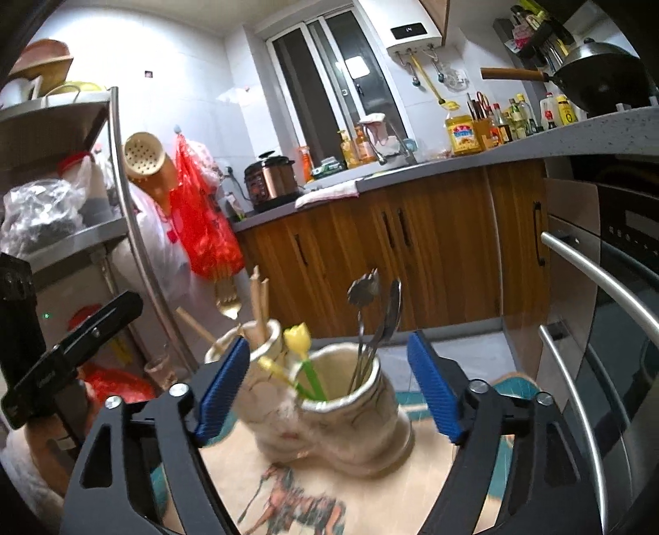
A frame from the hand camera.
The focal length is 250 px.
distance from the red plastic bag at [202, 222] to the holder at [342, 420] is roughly 983 millimetres
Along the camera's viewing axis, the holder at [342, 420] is 172 millimetres out.
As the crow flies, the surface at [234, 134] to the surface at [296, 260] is 939 millimetres.
